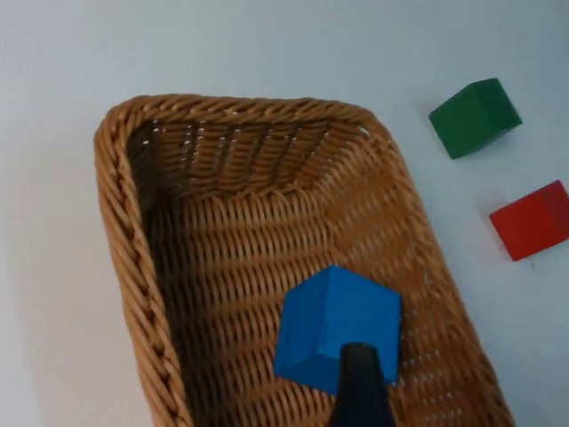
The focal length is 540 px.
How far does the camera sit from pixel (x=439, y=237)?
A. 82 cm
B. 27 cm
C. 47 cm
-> C
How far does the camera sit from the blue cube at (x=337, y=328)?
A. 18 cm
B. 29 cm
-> B
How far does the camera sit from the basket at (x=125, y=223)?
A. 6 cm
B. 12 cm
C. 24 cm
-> C
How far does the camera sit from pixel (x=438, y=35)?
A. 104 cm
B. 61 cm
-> B
